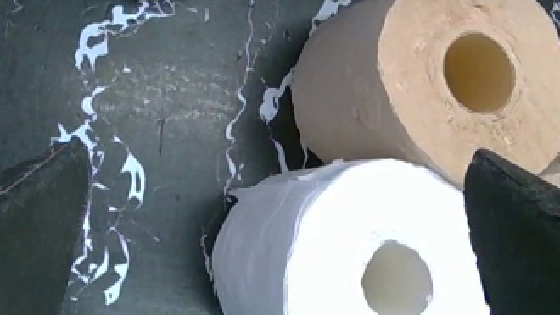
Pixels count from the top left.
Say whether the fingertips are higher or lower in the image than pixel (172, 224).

The fingertips are higher in the image.

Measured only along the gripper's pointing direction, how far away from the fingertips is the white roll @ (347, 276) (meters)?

Around 0.034 m forward.

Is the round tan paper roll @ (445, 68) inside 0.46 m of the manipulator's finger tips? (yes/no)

Yes.

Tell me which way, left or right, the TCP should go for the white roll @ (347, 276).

Right, no doubt.

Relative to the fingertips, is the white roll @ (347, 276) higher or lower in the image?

The white roll @ (347, 276) is lower in the image.

